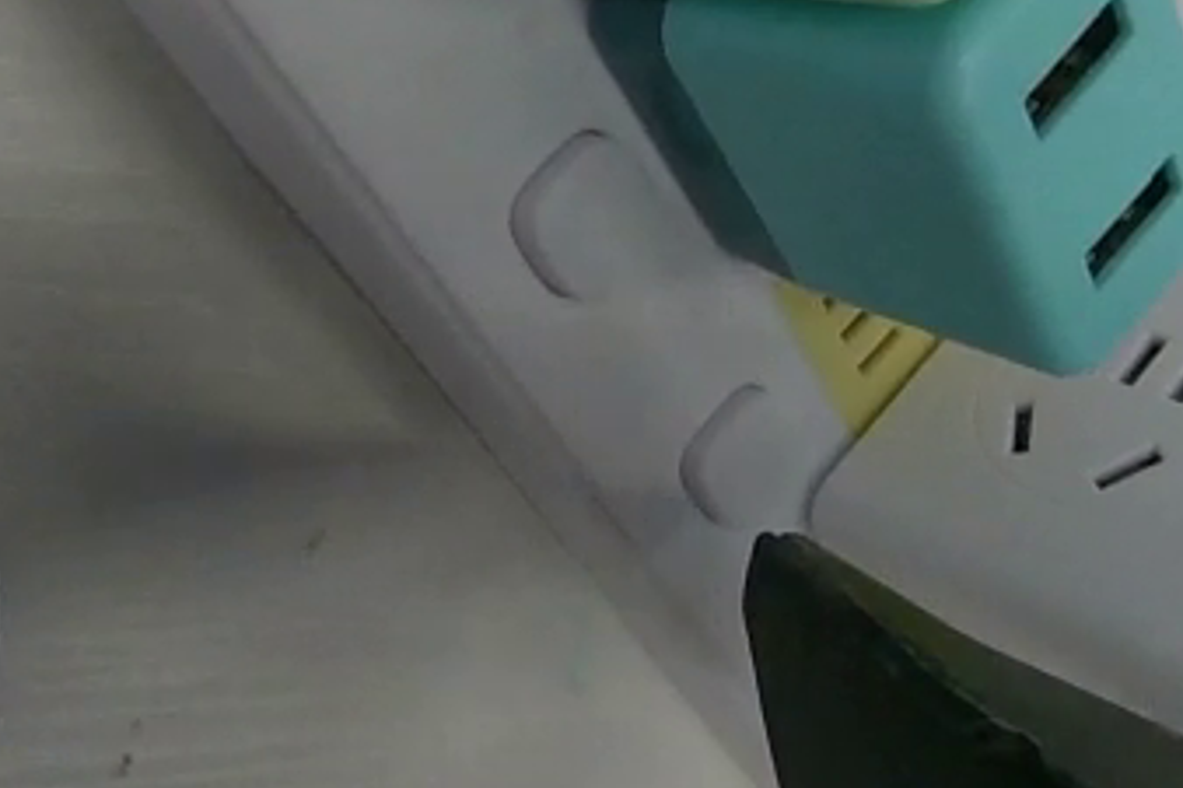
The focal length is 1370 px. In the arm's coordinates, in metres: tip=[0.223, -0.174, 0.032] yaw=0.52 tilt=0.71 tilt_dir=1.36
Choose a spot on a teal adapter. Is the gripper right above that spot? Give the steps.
Teal adapter: at (985, 166)
Going straight down, the gripper lands at: (279, 482)
Offset right in the picture: about 0.027 m
Offset up in the picture: about 0.050 m
Picture right, in the arm's axes = (cos(yaw), sin(yaw)) = (cos(0.52), sin(0.52)) = (0.868, 0.497)
Picture up, in the arm's axes = (-sin(yaw), cos(yaw)) = (-0.497, 0.868)
Move = offset right * picture right + offset up * picture up = 0.027 * (0.868, 0.497) + 0.050 * (-0.497, 0.868) = (-0.001, 0.057) m
Target = tip + move = (0.223, -0.174) + (-0.001, 0.057) = (0.222, -0.117) m
Length of the move = sqrt((-0.001)^2 + 0.057^2) = 0.057 m
Lined up (within 0.02 m)? 0.057 >= 0.02, so no
